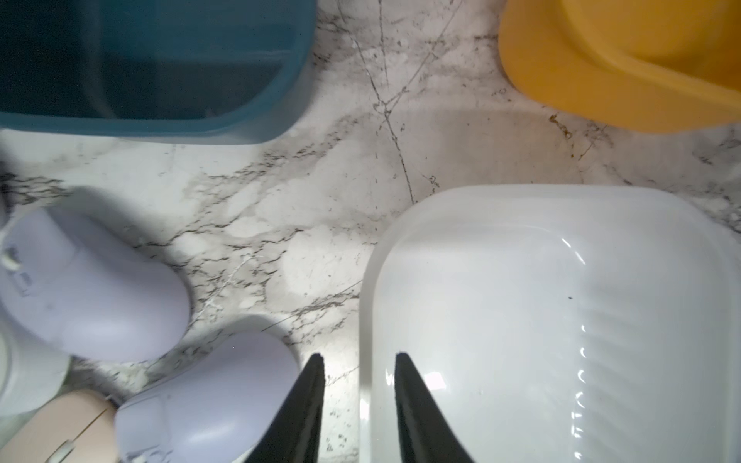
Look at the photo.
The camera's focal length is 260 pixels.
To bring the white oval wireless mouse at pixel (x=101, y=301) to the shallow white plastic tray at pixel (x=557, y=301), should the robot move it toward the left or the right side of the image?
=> right
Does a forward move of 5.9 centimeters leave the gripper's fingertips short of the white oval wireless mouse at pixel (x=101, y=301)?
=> no
